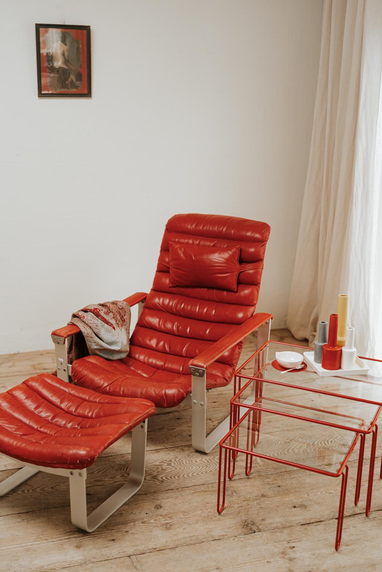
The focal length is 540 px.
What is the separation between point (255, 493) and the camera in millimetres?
2193

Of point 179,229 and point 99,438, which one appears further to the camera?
point 179,229

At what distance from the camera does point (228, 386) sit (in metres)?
3.14

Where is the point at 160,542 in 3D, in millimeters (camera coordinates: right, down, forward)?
(-107, 916, 1940)

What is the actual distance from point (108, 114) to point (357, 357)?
7.08 ft

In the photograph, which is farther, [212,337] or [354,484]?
[212,337]

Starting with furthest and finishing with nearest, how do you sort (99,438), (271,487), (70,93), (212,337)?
(70,93) → (212,337) → (271,487) → (99,438)

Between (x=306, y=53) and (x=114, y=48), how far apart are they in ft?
4.15

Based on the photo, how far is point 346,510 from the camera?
2090 millimetres

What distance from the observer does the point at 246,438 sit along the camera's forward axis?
2039 millimetres

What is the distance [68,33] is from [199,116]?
3.05 ft

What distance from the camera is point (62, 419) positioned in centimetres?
211

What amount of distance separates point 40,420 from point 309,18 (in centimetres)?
302

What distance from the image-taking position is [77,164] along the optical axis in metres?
3.41

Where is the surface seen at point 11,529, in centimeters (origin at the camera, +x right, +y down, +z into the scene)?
(-66, 90, 200)

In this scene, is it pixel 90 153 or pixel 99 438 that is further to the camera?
pixel 90 153

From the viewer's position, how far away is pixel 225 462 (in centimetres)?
200

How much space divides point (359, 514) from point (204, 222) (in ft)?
5.27

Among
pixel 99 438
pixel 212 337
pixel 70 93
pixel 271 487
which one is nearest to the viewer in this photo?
pixel 99 438

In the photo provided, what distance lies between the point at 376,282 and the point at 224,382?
1189 millimetres

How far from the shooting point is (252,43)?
3.50 metres

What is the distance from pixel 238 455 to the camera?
2434mm

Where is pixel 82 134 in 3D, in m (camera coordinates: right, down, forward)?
(-0.68, -0.94, 3.38)
